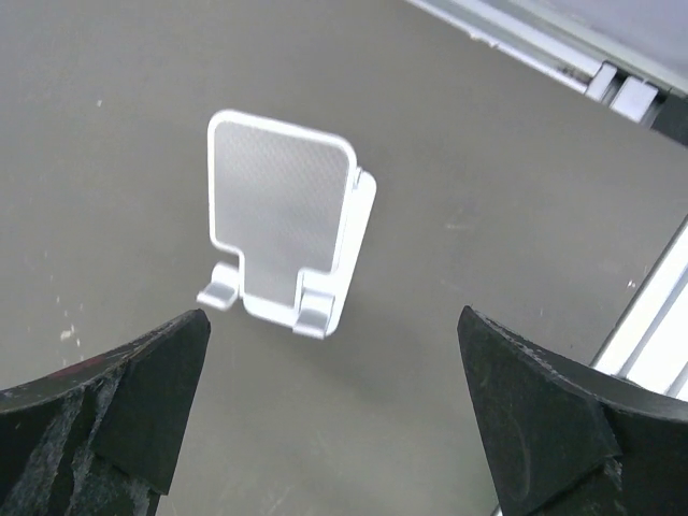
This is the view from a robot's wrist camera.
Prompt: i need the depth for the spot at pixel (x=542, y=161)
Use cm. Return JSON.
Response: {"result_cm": 26.9}

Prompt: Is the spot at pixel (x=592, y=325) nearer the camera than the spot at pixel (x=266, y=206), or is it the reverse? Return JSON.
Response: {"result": "spot at pixel (x=266, y=206)"}

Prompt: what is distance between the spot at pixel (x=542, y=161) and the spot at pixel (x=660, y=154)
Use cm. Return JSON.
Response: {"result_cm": 7.2}

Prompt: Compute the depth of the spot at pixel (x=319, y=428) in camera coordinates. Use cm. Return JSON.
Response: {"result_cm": 27.9}

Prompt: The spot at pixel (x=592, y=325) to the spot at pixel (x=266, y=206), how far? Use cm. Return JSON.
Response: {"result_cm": 21.5}

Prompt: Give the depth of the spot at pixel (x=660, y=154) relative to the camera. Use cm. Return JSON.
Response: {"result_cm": 26.1}

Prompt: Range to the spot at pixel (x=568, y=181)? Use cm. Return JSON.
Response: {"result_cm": 26.7}

